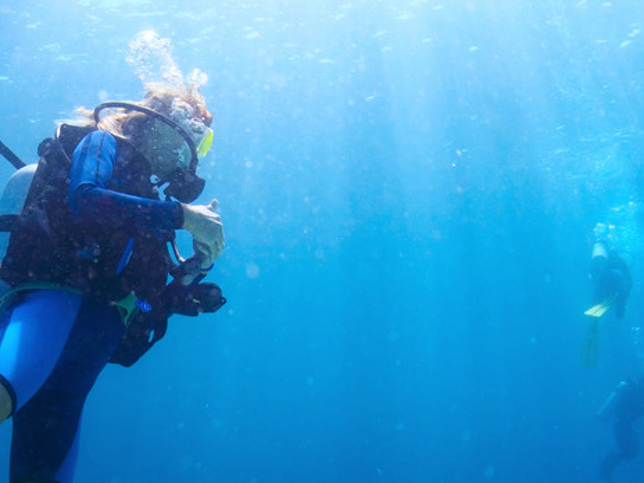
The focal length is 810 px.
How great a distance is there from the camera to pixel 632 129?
3451cm

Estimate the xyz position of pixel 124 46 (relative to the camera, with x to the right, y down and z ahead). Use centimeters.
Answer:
(-628, -606, 2513)

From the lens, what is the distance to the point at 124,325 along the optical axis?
417cm

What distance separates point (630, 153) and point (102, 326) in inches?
1425

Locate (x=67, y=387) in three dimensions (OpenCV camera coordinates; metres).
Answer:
(-1.25, 0.71, 3.75)

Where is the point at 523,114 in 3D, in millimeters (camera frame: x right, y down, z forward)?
(7207, -4594, 32365)

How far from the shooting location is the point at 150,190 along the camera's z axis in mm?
4303

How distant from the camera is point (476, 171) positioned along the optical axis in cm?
3852

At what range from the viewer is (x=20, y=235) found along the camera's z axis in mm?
3954

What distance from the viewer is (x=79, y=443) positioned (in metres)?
4.24

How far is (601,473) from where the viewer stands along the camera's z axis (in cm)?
2548

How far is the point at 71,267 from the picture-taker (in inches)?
155

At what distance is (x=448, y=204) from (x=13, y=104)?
22.9 m

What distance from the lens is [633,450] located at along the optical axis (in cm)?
2469
